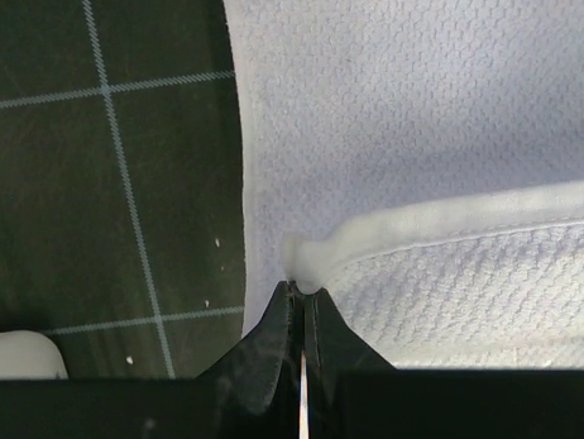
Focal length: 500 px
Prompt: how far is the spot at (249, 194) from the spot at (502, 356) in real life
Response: Roughly 0.129 m.

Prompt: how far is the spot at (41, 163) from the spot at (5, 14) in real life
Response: Roughly 0.061 m.

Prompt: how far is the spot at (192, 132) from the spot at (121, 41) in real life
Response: Roughly 0.046 m.

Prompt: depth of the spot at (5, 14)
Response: Depth: 0.209 m.

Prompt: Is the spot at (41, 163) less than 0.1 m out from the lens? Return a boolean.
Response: false

